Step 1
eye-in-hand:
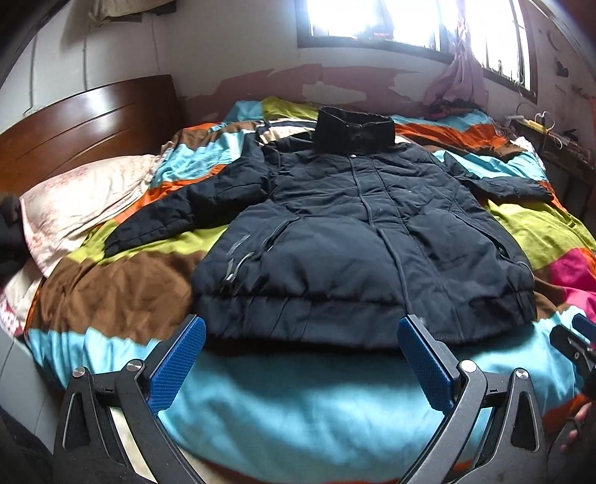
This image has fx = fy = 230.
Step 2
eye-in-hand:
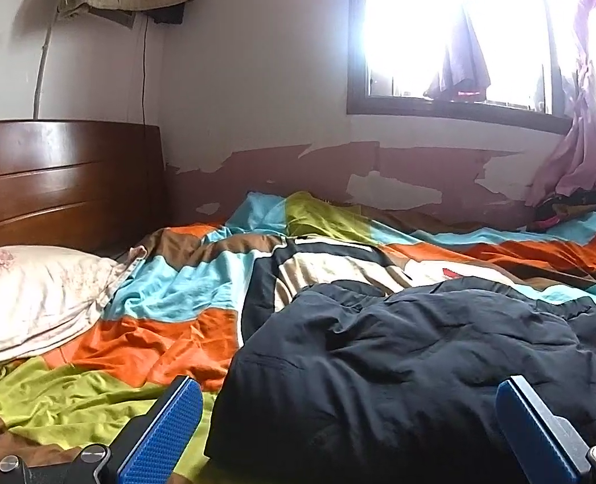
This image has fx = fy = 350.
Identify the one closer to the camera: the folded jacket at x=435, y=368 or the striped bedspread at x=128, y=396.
folded jacket

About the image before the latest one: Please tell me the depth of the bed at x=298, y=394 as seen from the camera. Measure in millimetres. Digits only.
156

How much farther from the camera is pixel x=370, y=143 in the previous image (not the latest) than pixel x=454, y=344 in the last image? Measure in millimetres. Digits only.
259

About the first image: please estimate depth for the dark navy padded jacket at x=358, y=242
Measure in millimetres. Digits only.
232

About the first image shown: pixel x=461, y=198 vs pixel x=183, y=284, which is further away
pixel x=461, y=198

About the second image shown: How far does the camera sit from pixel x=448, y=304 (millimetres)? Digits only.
366

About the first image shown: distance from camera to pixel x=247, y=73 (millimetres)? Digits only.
1058

